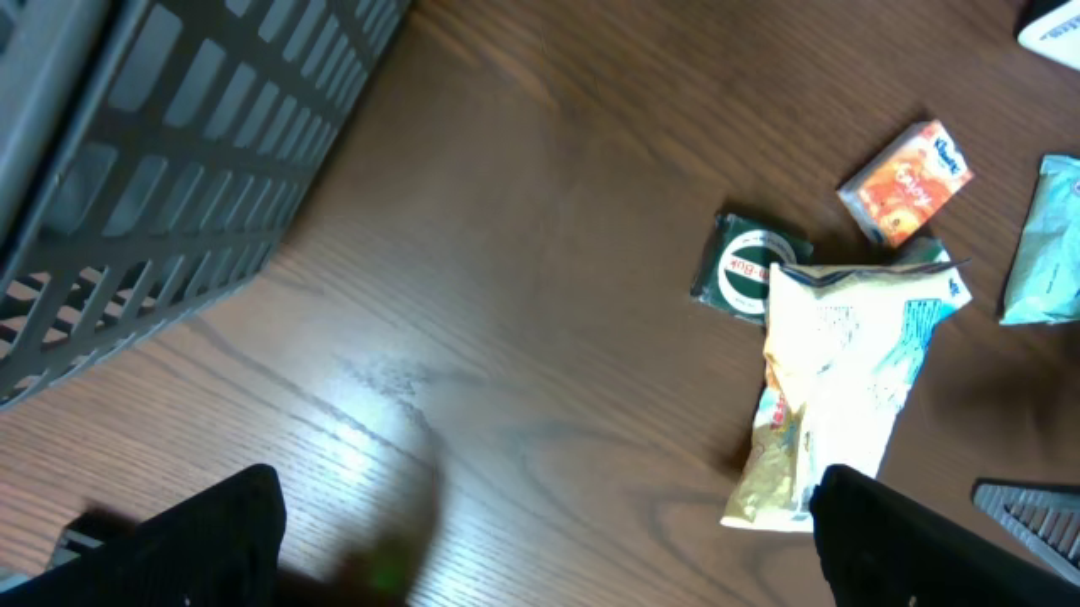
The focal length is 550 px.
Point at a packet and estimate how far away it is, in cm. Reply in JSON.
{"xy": [1043, 277], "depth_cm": 39.3}
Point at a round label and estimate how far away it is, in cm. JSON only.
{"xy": [760, 247], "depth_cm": 36.1}
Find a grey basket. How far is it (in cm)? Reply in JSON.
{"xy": [223, 83], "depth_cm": 17.3}
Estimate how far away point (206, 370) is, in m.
0.37
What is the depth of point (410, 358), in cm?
37.7
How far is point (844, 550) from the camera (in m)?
0.09
